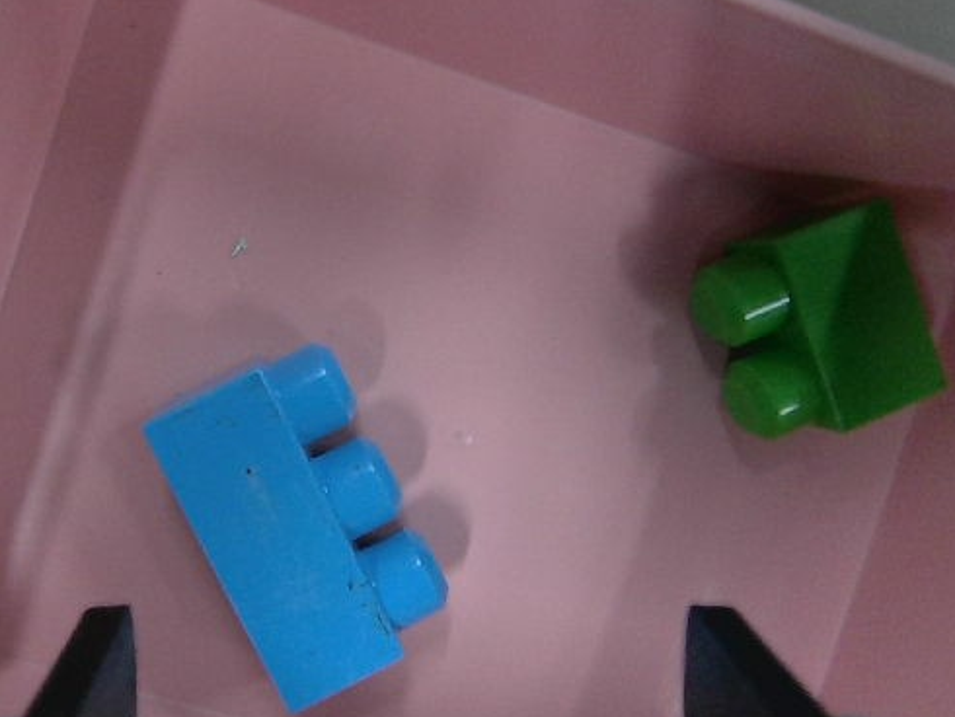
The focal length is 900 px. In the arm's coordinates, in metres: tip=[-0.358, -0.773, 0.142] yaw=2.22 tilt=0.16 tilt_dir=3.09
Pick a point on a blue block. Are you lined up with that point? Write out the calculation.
Blue block: pixel (277, 513)
Spot straight below the gripper: (355, 493)
Gap right in the image ≈ -0.023 m
Gap up in the image ≈ -0.004 m
Image right, in the arm's axes = (cos(yaw), sin(yaw)) = (cos(2.22), sin(2.22)) = (-0.605, 0.797)
Image up, in the arm's axes = (-sin(yaw), cos(yaw)) = (-0.797, -0.605)
Move = gap right · image right + gap up · image up = -0.023 · (-0.605, 0.797) + (-0.004) · (-0.797, -0.605) = (0.017, -0.016) m
Target = tip + move = (-0.358, -0.773) + (0.017, -0.016) = (-0.341, -0.789) m
Distance to move = √(0.017² + (-0.016)²) = 0.023 m
Lined up (within 0.02 m)? 0.023 ≥ 0.02, so no
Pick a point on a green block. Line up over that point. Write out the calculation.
Green block: pixel (815, 304)
Spot straight below the gripper: (355, 493)
Gap right in the image ≈ 0.138 m
Gap up in the image ≈ 0.053 m
Image right, in the arm's axes = (cos(yaw), sin(yaw)) = (cos(2.22), sin(2.22)) = (-0.605, 0.797)
Image up, in the arm's axes = (-sin(yaw), cos(yaw)) = (-0.797, -0.605)
Move = gap right · image right + gap up · image up = 0.138 · (-0.605, 0.797) + 0.053 · (-0.797, -0.605) = (-0.126, 0.078) m
Target = tip + move = (-0.358, -0.773) + (-0.126, 0.078) = (-0.484, -0.695) m
Distance to move = √((-0.126)² + 0.078²) = 0.148 m
Lined up before moving (within 0.02 m)? 0.148 ≥ 0.02, so no
